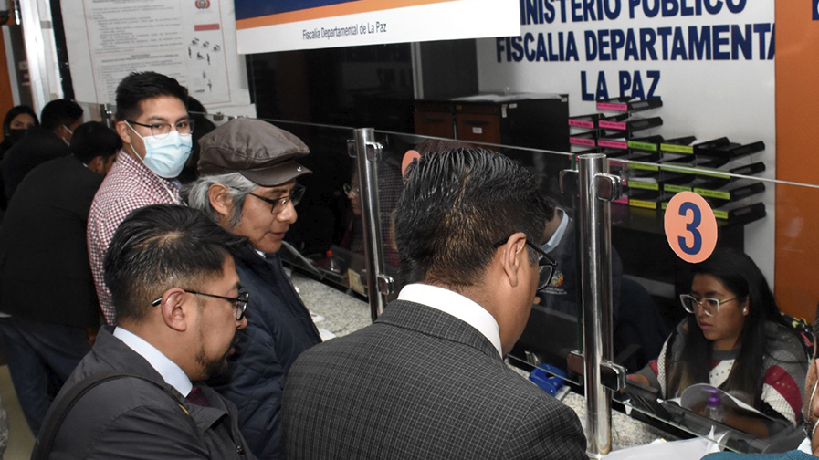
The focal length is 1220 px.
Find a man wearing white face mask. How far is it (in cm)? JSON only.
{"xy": [141, 162], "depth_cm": 256.1}
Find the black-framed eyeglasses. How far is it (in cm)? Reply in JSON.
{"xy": [230, 299], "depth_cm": 180.3}
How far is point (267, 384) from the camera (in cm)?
199.3
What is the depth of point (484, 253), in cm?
149.0
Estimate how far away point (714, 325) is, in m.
1.940
